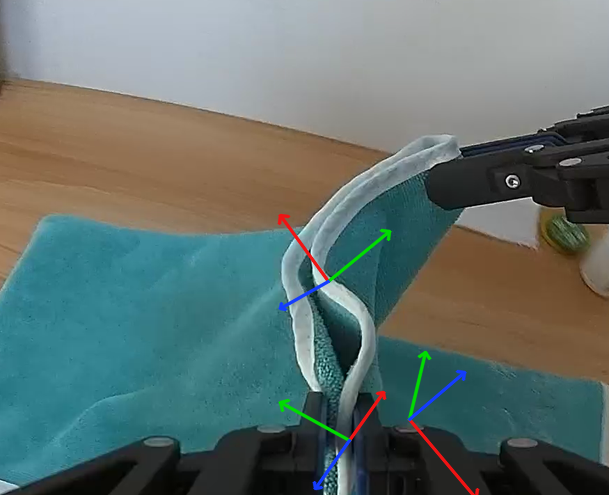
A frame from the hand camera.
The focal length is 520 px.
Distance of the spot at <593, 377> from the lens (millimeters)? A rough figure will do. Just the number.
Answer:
314
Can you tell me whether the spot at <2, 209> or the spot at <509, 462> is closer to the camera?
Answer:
spot at <509, 462>
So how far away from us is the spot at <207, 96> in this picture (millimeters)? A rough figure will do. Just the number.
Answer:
416
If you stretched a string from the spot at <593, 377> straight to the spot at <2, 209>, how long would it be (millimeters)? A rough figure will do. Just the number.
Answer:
444
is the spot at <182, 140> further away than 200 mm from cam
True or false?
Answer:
true
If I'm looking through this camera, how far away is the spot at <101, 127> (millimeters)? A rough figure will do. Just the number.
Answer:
403
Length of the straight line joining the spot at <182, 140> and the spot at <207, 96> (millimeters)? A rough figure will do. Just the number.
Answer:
45
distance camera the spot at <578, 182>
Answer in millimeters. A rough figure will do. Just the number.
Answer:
126
